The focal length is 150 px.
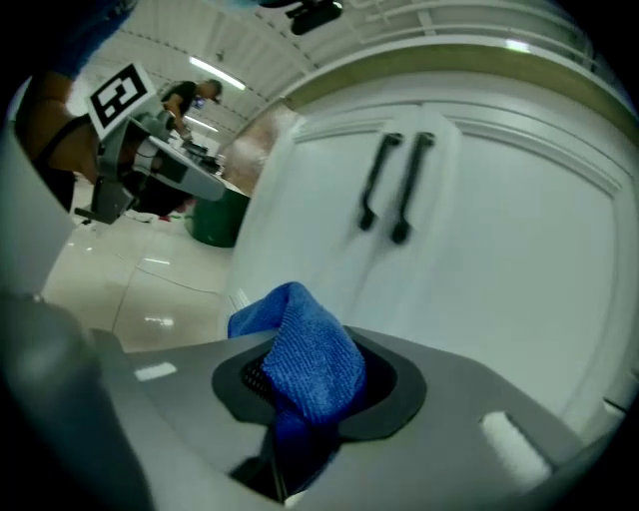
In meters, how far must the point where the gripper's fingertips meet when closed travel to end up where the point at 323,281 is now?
0.079

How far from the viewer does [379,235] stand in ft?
0.482

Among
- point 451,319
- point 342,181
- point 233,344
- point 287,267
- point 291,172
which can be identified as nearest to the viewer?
point 233,344

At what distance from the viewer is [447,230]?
10.4 centimetres

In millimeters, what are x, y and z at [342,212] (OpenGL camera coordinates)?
(28, 55, -189)

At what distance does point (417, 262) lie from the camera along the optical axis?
0.116 meters

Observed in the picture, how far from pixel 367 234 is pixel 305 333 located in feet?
0.398

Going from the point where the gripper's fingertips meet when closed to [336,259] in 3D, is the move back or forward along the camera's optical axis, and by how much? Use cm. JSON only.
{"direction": "forward", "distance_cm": 7.1}

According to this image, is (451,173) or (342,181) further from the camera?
(342,181)

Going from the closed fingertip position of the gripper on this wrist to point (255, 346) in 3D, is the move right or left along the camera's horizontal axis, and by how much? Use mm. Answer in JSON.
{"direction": "left", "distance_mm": 26}

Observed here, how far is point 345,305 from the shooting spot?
0.499 ft

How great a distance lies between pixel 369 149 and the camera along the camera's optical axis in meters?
0.183

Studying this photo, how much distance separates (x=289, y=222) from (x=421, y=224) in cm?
21.2

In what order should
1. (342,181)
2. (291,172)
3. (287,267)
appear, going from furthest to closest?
1. (291,172)
2. (287,267)
3. (342,181)

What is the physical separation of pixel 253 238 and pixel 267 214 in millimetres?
74

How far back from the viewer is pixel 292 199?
27.9 centimetres

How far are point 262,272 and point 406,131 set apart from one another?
13.12 inches

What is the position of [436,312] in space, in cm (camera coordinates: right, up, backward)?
(9.1, -4.6, -9.7)

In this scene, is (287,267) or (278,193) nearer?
(287,267)

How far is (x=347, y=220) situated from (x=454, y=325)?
0.152 meters

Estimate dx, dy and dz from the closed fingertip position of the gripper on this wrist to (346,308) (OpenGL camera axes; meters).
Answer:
(0.034, -0.003, -0.044)

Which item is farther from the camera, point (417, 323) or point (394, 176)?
point (394, 176)

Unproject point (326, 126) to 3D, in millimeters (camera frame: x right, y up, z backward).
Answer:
(13, 273, -263)

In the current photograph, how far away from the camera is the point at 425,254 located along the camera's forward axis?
0.113 m

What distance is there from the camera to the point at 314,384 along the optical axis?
0.172 ft

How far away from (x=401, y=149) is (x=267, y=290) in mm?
301

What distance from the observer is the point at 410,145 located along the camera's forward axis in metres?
0.141
